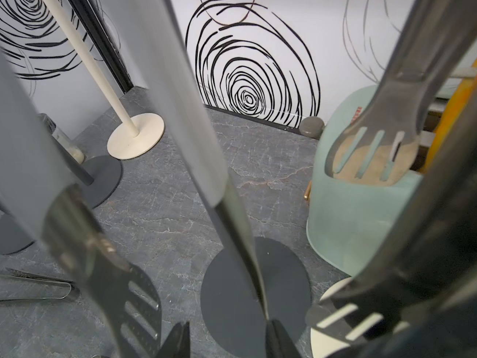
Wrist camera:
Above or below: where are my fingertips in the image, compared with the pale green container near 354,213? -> below
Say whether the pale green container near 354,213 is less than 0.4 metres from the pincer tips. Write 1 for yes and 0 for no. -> 1
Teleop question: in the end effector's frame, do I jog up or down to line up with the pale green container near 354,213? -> down
